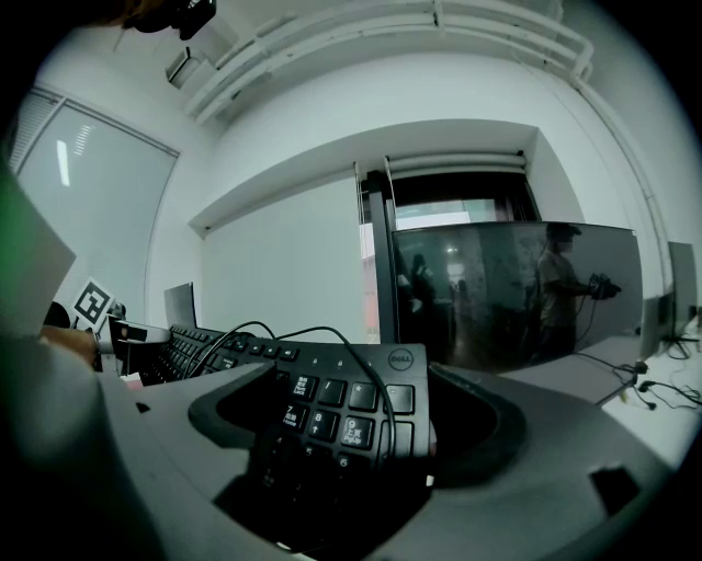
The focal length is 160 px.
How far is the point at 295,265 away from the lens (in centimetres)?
72.2

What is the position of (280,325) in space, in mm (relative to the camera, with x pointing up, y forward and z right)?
(-200, 726, -328)

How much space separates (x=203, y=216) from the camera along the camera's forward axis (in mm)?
903

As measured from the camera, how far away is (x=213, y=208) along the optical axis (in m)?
0.855

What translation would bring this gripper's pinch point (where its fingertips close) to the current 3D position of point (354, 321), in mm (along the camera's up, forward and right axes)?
(-95, 519, 23)

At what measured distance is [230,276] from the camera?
87.2 centimetres

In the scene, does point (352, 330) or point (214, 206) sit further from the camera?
point (214, 206)

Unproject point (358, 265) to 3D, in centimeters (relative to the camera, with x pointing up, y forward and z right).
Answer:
(6.7, 63.7, 2.9)

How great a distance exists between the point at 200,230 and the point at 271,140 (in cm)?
89.9

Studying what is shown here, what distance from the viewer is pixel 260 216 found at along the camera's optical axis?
83.1 cm

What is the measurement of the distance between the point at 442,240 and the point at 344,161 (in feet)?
2.308

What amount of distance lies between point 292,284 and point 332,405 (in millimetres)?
689

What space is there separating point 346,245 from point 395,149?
1.591 feet

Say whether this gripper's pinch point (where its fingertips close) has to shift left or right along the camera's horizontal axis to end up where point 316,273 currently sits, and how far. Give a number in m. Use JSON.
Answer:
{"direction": "left", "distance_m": 0.137}

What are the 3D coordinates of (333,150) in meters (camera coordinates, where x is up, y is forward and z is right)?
(0.570, 0.598, -0.072)

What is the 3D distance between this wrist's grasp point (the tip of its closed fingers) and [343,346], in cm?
1.0

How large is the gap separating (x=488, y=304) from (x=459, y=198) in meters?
0.755

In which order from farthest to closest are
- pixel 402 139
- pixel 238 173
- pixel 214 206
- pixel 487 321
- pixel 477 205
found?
pixel 214 206
pixel 238 173
pixel 477 205
pixel 402 139
pixel 487 321

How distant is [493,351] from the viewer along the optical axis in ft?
0.551

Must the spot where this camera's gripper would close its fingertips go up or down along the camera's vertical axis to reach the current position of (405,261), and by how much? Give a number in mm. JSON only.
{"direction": "up", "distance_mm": 82}

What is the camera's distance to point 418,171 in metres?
0.636

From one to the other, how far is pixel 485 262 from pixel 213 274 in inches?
53.16

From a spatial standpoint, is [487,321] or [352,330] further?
[352,330]

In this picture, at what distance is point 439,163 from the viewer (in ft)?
1.952

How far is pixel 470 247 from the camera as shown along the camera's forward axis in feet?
0.602

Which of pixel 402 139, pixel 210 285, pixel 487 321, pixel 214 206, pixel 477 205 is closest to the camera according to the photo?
pixel 487 321

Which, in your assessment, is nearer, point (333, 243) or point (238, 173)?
point (333, 243)
